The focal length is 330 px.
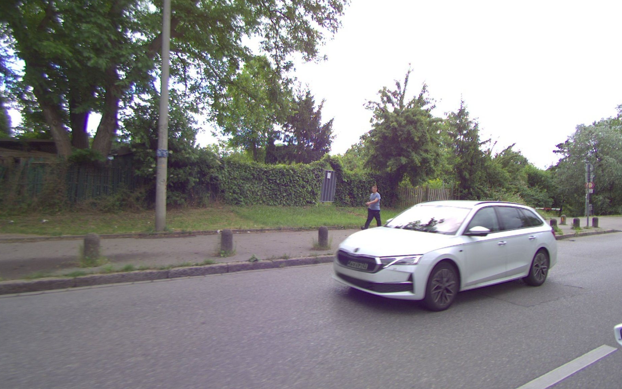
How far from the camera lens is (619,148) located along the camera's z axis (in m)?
39.6

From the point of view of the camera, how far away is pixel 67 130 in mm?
11980

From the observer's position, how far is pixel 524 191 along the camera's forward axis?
33.3 m

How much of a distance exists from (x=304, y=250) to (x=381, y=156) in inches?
553

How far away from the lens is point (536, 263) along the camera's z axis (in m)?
5.82

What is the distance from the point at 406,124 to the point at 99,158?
52.9ft

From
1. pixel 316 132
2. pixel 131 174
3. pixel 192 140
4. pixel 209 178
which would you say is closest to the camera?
pixel 131 174

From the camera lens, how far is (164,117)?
984 cm

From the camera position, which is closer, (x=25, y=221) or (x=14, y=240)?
(x=14, y=240)

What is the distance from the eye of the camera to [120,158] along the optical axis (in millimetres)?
11538

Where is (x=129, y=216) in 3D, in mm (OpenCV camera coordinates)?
(-6140, 703, 11143)

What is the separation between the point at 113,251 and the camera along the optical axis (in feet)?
23.3

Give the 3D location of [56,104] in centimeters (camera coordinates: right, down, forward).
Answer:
(-760, -259, 987)

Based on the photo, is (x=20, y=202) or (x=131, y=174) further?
(x=131, y=174)

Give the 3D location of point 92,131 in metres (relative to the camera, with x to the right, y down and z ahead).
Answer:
(-7.36, -2.05, 11.09)

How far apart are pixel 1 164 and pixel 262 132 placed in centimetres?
2927

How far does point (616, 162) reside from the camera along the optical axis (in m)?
36.3

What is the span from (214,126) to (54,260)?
44.6ft

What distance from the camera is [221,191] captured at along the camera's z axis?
14.5 meters

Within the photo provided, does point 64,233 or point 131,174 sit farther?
point 131,174

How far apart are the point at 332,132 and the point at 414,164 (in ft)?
52.2

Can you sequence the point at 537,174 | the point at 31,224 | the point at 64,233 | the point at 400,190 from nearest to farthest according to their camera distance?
1. the point at 64,233
2. the point at 31,224
3. the point at 400,190
4. the point at 537,174

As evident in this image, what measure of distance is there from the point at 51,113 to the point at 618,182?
175ft
